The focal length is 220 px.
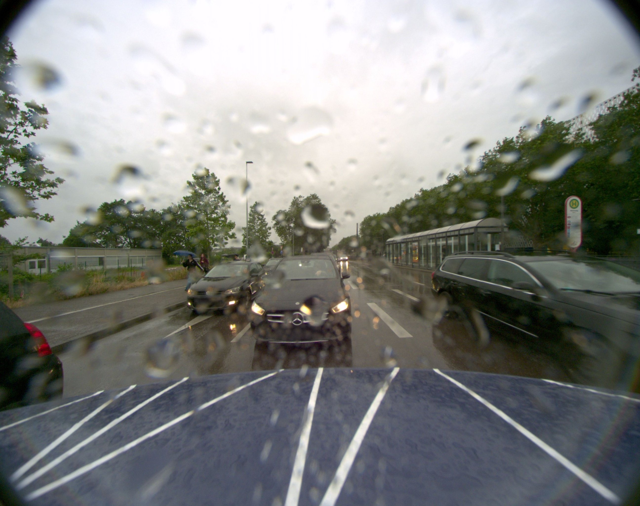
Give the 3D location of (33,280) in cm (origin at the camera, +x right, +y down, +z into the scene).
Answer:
(-2091, 181, 1636)

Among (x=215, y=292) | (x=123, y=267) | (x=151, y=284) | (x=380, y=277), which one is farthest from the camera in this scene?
(x=123, y=267)

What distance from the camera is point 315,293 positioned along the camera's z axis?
4093 millimetres

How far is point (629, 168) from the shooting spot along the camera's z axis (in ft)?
66.6

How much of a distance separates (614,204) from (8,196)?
48803mm

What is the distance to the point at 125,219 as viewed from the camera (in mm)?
54139

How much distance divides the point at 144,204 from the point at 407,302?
7787 cm

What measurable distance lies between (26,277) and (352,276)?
23222 mm

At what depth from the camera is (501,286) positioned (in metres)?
5.16

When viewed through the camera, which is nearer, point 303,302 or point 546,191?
point 303,302

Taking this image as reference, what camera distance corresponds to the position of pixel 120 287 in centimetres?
975

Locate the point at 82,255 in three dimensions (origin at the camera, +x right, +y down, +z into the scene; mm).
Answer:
(-39179, -71, 36871)

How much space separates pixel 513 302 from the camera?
3197mm

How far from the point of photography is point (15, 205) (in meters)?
7.77

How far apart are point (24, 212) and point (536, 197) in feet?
144

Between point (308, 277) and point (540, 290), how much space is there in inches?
200

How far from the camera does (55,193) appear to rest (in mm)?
7927

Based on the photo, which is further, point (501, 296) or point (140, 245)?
point (140, 245)

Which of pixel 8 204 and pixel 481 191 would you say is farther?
pixel 481 191

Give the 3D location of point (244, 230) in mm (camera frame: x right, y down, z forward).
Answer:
(-10433, -3473, 30698)

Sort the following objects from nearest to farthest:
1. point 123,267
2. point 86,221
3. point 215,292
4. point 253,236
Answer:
point 215,292
point 253,236
point 123,267
point 86,221

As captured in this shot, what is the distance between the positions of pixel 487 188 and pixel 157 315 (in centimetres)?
4091

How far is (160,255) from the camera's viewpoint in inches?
2159
